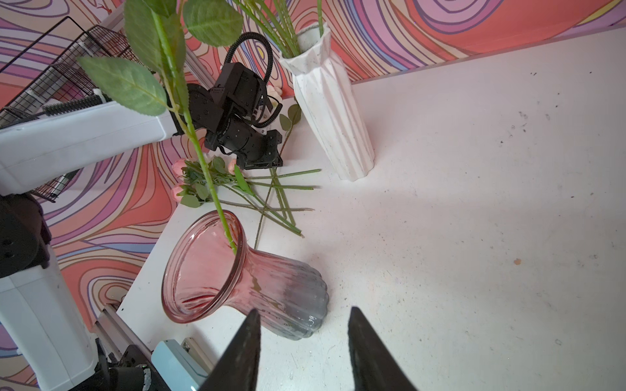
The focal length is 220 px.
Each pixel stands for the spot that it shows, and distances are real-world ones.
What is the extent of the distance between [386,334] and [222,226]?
248 millimetres

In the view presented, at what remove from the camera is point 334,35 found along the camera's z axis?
0.538 meters

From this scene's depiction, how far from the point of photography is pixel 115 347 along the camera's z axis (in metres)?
0.519

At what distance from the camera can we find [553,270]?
0.245 m

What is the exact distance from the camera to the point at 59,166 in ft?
0.823

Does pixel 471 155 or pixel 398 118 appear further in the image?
pixel 398 118

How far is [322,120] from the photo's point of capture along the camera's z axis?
12.59 inches

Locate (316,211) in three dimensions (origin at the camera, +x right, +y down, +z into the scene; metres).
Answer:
(0.033, 0.032, 0.435)

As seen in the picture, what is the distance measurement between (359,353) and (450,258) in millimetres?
288

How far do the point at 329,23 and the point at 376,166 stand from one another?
1.173 feet

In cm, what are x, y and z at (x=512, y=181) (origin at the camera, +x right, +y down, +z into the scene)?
(29.7, -1.8, 30.5)

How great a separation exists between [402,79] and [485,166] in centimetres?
27.5

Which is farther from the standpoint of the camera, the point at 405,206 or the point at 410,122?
the point at 410,122

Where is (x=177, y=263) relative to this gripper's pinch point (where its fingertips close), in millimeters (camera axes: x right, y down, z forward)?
(-126, 16, 134)

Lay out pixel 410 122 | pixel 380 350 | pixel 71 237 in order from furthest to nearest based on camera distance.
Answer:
pixel 71 237 → pixel 410 122 → pixel 380 350

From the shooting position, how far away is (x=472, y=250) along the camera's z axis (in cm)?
28.9

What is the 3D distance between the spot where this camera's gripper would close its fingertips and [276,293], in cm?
16.4

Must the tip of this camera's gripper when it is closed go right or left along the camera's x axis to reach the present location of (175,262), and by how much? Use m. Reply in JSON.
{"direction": "left", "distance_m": 0.128}

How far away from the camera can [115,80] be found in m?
0.154

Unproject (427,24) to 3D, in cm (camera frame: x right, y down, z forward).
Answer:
(26.6, -33.2, 45.4)

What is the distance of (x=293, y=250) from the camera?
417 mm

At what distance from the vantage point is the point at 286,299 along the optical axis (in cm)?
25.9

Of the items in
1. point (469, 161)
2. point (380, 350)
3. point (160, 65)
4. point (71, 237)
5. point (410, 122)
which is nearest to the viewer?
point (380, 350)

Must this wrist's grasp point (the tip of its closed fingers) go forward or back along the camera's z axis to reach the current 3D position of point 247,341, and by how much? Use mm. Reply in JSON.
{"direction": "back", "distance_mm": 20}

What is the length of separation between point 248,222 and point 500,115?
507mm

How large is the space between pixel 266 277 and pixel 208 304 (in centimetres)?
7.3

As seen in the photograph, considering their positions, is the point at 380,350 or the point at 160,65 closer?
the point at 380,350
